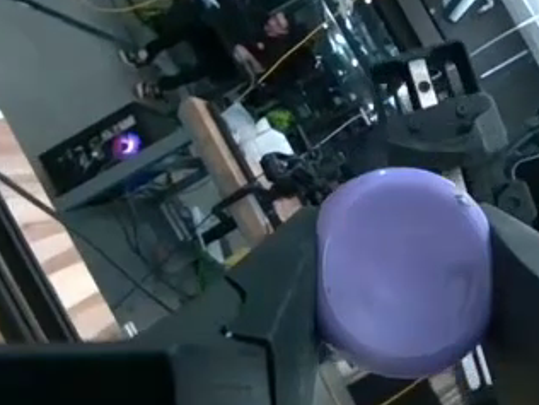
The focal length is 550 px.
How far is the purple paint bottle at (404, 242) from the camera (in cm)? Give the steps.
Physical span ≈ 3.3 cm
Endpoints: (404, 168), (404, 378)
Span in pixels = 378 − 168 = 210 px
Depth = focal length × physical span ÷ span in pixels = 550 × 3.3 ÷ 210 = 8.6 cm
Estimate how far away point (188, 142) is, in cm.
188.6
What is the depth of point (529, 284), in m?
0.076
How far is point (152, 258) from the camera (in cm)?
247.5
